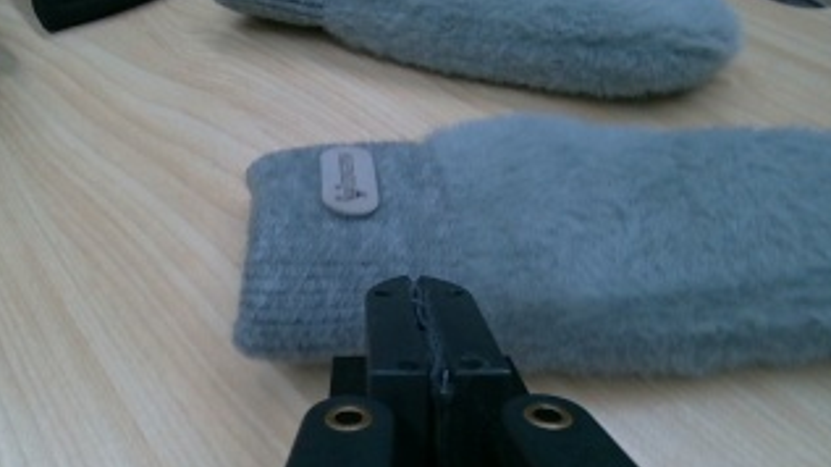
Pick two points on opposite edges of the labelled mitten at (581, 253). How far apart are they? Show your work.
Actual size ~ 7.6 cm
Edges: (576, 371), (588, 124)
Size in pixels = sqrt((588 - 576)**2 + (371 - 124)**2) = 247 px
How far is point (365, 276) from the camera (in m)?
0.15
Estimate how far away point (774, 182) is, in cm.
15.8
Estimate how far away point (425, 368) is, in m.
0.08
